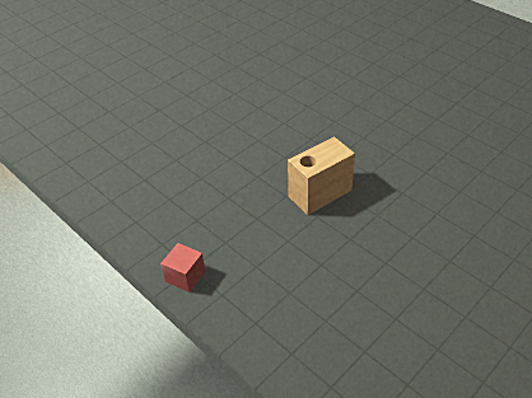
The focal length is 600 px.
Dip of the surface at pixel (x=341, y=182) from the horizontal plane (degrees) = 90 deg
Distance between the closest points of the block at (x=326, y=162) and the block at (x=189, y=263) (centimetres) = 15.1 centimeters
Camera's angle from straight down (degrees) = 44 deg
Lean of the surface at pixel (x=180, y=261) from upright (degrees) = 90 deg
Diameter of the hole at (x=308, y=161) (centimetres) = 2.1 centimeters
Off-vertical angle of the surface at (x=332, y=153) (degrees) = 90 deg
